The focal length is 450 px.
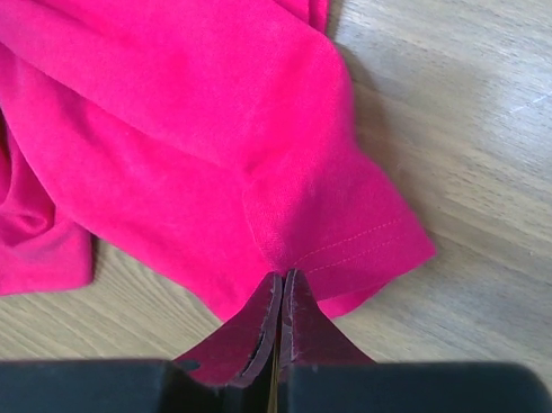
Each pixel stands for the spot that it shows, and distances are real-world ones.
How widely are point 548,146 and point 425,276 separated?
7.2 cm

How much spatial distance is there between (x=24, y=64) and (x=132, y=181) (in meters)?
0.08

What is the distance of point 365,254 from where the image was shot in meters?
0.18

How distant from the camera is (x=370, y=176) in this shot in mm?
180

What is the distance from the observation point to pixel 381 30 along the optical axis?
0.18 meters

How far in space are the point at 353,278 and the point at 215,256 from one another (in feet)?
0.24

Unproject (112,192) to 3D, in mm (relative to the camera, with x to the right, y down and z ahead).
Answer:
(-81, -7, 227)

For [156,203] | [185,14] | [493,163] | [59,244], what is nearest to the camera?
[493,163]

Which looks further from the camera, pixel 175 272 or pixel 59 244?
pixel 59 244

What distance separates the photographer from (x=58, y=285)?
27.2cm

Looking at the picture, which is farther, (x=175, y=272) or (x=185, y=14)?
(x=175, y=272)

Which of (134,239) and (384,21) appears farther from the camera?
(134,239)

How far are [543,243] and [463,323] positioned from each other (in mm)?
48

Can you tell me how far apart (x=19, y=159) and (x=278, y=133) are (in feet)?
0.47

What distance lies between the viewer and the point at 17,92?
0.23m

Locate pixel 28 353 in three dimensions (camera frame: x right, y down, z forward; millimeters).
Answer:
(-166, 99, 303)

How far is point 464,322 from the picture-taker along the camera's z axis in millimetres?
191

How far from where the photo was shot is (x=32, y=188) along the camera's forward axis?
243 mm

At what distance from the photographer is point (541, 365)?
0.599ft

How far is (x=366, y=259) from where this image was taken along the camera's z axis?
0.18m

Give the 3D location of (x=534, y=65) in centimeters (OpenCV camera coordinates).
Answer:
(9.7, -5.3, 16.2)

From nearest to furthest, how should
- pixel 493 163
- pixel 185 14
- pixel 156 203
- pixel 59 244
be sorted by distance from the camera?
pixel 493 163 → pixel 185 14 → pixel 156 203 → pixel 59 244

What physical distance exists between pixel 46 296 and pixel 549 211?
0.28 m
